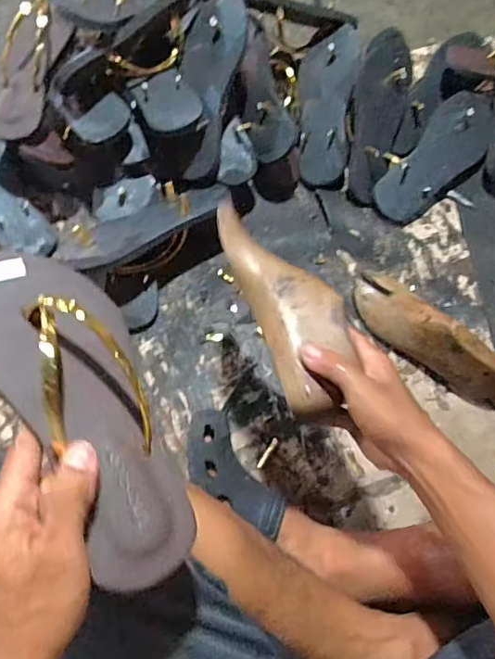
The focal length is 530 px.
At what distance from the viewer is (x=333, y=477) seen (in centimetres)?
64.9

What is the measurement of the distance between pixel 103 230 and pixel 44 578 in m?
0.47

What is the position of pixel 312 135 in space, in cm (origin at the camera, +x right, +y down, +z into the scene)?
(9.7, -28.8, 76.5)

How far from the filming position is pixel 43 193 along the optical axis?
29.64 inches

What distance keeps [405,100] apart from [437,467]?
59.9 centimetres

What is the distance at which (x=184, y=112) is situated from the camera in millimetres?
646

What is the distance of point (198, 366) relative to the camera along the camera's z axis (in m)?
0.70

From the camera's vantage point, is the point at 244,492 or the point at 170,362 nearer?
the point at 244,492

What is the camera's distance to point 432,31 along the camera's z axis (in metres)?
0.92

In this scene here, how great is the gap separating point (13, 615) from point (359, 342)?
0.33m

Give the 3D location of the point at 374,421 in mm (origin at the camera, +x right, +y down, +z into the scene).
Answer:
(103, 73, 426)

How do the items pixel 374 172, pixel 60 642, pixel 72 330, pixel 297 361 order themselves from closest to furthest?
1. pixel 60 642
2. pixel 72 330
3. pixel 297 361
4. pixel 374 172

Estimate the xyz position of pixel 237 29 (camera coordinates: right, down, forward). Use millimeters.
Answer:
(-12, -385, 658)

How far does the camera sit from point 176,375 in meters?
0.69

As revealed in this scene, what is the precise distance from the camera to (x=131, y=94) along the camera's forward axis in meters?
0.68

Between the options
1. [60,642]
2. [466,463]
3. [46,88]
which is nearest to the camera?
[60,642]

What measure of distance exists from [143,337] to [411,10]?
0.79 m

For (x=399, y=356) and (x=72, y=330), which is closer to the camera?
(x=72, y=330)

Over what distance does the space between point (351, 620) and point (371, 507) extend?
0.16 m

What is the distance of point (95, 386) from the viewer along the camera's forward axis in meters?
0.36

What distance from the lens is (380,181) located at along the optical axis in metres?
0.75

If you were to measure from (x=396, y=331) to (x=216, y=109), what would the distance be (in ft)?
1.23
